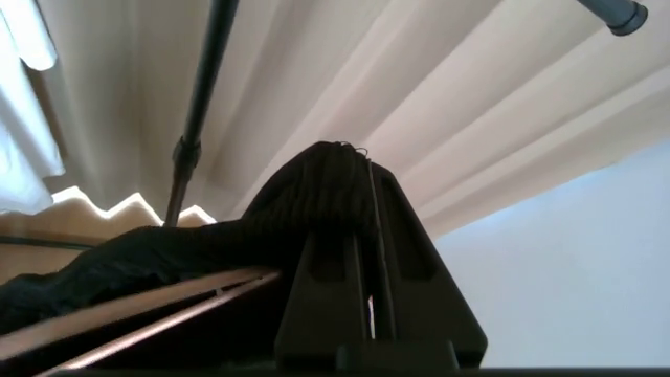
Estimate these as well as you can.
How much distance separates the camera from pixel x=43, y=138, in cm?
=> 66.9 cm.
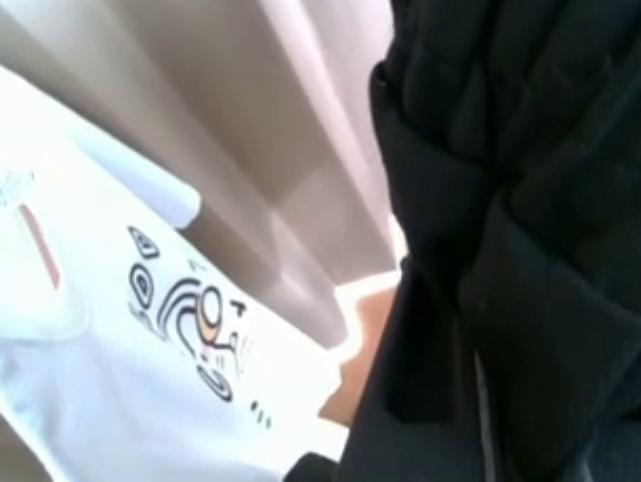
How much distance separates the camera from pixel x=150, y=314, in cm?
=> 55.1 cm.
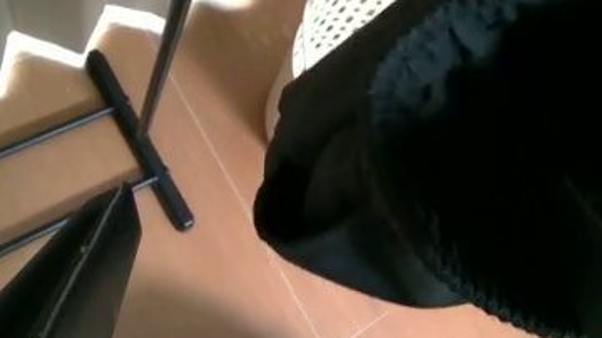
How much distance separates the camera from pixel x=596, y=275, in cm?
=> 12.3 cm.
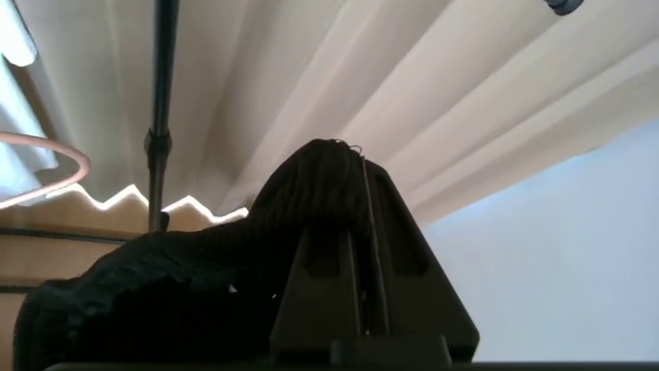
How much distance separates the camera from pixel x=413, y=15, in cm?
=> 51.1 cm.
